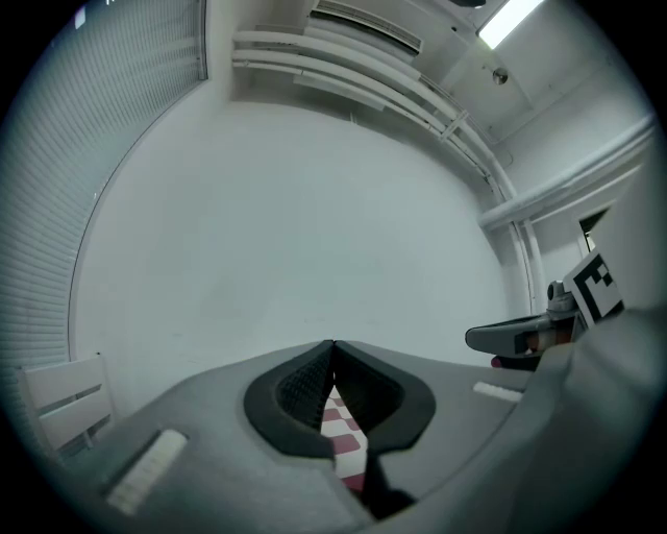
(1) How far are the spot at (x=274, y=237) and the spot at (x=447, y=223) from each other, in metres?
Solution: 1.331 metres or so.
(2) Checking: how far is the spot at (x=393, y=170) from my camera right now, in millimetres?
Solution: About 1067 millimetres.
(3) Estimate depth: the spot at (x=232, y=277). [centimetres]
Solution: Roughly 56.1 centimetres from the viewpoint.
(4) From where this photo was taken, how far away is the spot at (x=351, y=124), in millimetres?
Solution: Close to 1091 millimetres.
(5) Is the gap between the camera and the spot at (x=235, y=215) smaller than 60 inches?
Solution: yes
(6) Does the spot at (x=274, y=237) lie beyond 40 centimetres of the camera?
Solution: yes
